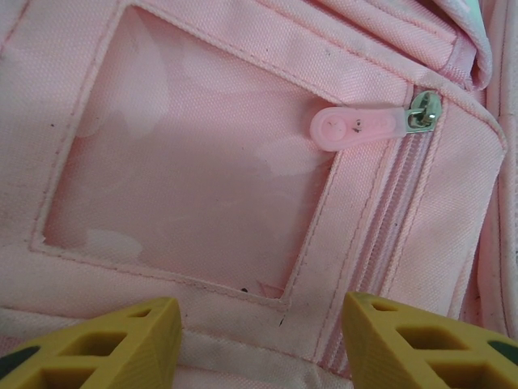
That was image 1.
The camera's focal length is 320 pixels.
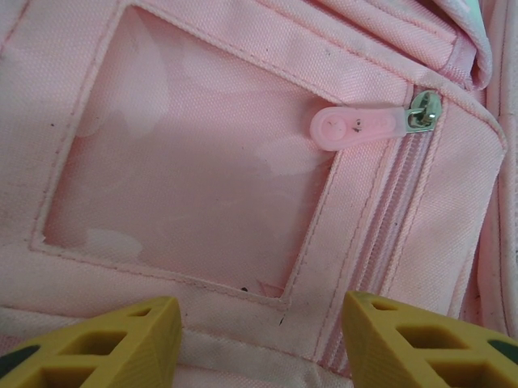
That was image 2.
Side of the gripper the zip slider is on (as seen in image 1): right
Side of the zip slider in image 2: right.
